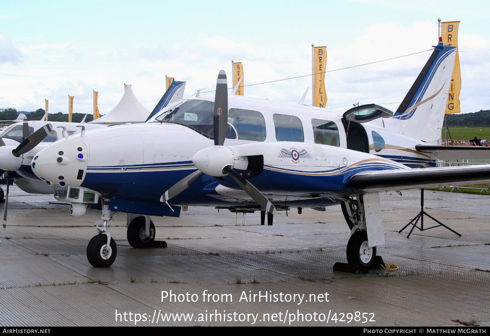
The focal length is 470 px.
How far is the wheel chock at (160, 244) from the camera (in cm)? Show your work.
Opposite edges: (151, 243), (167, 244)
Real size ≈ 34.0 cm
Apparent size = √((167 - 151)² + (244 - 243)²) = 16 px
Depth = focal length · real size / apparent size = 470 · 34.0 / 16 = 998.8 cm
